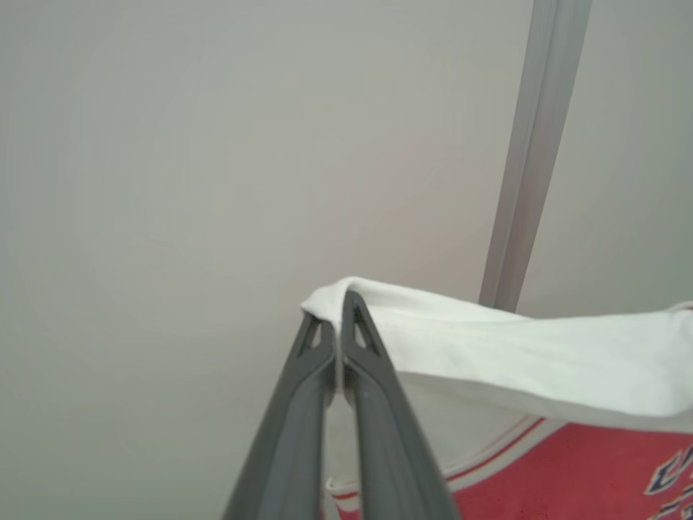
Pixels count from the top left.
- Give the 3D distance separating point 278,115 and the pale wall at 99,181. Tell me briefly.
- The Euclidean distance from point 278,115 to the pale wall at 99,181 measures 13.0 cm.
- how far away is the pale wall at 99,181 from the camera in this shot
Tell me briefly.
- In this image, the depth of the pale wall at 99,181 is roughly 23.8 cm.
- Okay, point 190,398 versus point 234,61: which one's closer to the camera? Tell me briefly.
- In the comparison between point 190,398 and point 234,61, the closer to the camera is point 234,61.
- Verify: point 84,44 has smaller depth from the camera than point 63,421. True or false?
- True.
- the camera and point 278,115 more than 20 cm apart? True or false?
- True.
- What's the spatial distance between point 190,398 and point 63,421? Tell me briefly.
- The distance from point 190,398 to point 63,421 is 11.0 cm.
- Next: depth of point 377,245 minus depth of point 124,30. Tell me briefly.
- Compared with point 124,30, point 377,245 is farther from the lens by 10.9 cm.
